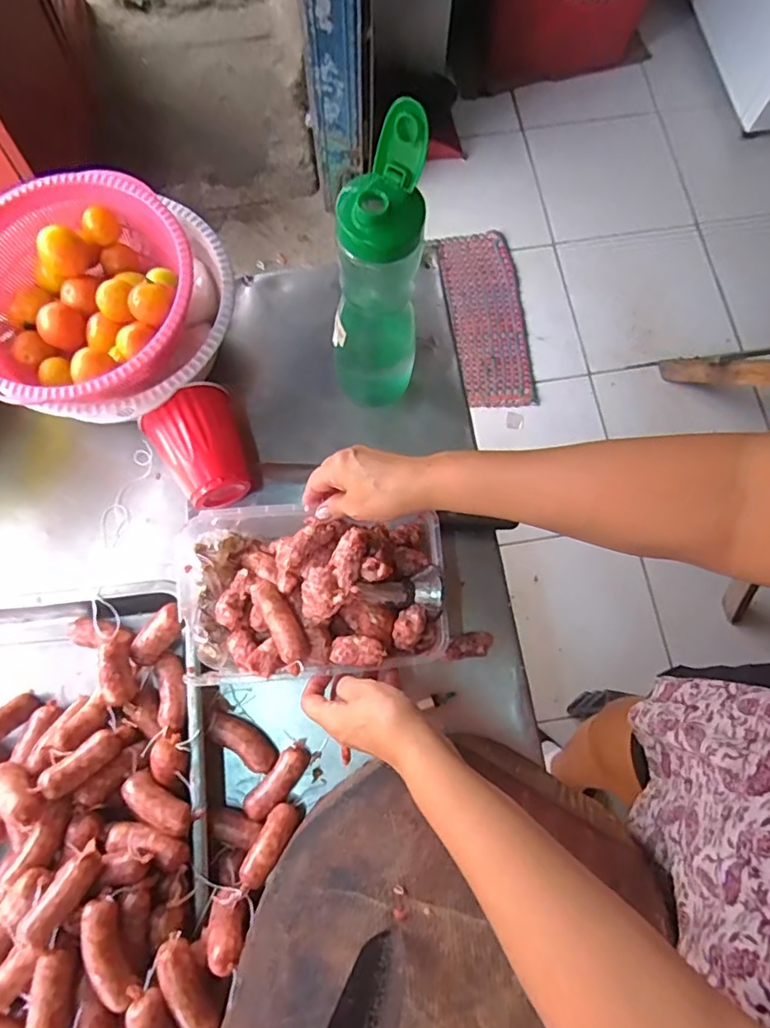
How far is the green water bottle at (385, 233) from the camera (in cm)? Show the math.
Opposite edges: (397, 98), (389, 404)
True size ≈ 29.7 cm
Apparent size = sqrt((397 - 389)^2 + (404 - 98)^2) = 306 px
Focal length ≈ 560 px
Distance = focal length * true size / apparent size = 560 * 29.7 / 306 = 54.4 cm
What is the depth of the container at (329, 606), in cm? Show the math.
Opposite edges: (178, 598), (443, 582)
True size ≈ 25.3 cm
Apparent size = sqrt((443 - 178)^2 + (598 - 582)^2) = 265 px
Distance = focal length * true size / apparent size = 560 * 25.3 / 265 = 53.5 cm
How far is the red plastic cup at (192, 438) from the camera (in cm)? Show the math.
Opposite edges: (173, 395), (243, 499)
True size ≈ 13.5 cm
Apparent size = sqrt((243 - 173)^2 + (499 - 395)^2) = 125 px
Distance = focal length * true size / apparent size = 560 * 13.5 / 125 = 60.5 cm
